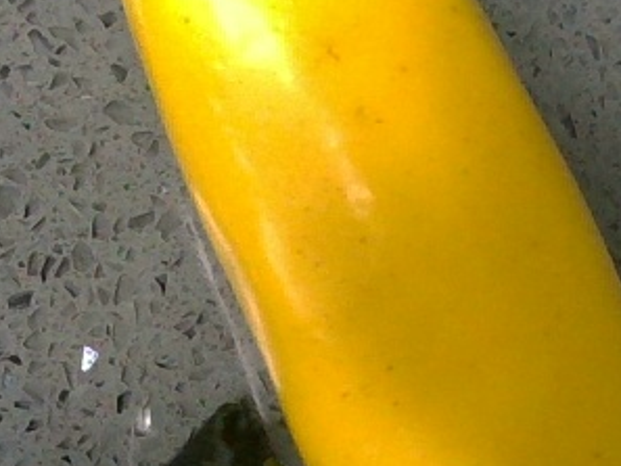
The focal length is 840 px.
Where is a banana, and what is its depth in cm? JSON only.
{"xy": [408, 245], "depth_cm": 7.5}
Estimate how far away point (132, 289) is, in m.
0.109
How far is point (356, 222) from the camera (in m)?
0.076
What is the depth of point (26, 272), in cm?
10.7
